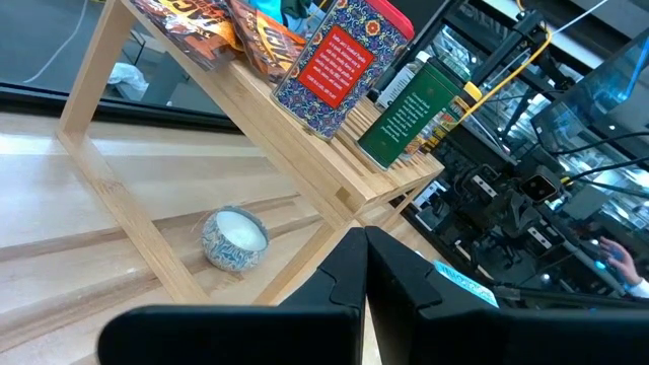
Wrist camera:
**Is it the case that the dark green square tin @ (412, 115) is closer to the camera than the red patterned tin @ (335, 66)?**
No

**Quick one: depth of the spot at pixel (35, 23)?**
1877 mm

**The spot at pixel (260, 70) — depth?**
205 mm

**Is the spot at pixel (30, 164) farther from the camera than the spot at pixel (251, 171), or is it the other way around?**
The spot at pixel (251, 171)

